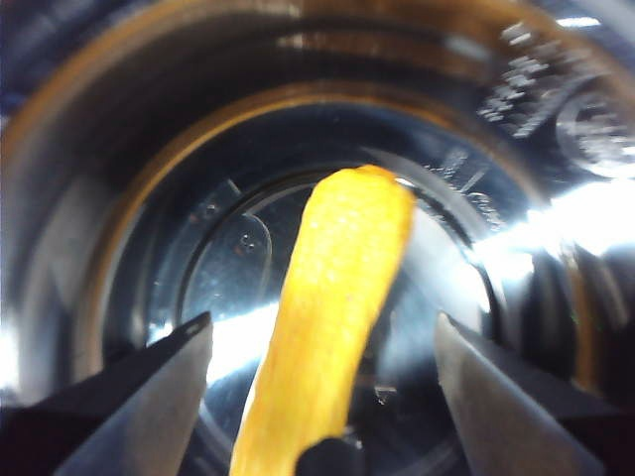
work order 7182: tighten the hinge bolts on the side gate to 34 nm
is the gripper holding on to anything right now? it doesn't look like it, the two fingers are apart with nothing clearly pinched between them.
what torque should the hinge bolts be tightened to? they should be tightened to 34 nm.
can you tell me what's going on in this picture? a close-up, slightly blurry view looking down into a shiny round container with a long yellow object in it, and two dark gripper fingers at the bottom edge.
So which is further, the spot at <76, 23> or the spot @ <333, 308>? spot @ <333, 308>
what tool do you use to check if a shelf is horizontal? a spirit level
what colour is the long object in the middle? it's yellow, leaning a bit towards orange.
